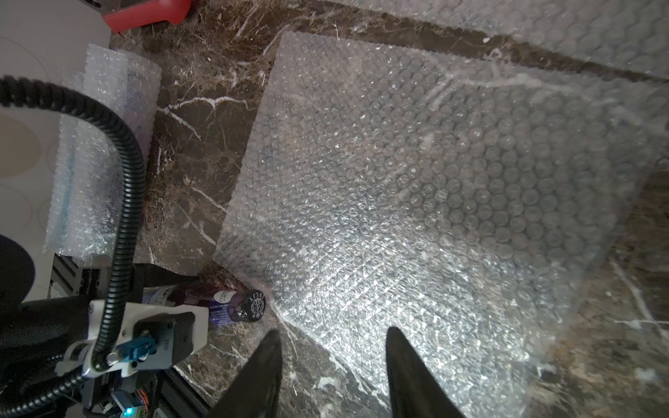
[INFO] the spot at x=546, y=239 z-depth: 15.6 cm
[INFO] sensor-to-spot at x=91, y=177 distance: 29.6 cm
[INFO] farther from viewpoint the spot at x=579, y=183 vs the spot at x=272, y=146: The spot at x=272, y=146
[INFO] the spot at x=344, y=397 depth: 21.3 cm
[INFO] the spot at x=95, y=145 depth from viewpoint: 29.1 cm
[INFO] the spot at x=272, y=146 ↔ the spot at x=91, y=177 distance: 24.6 cm
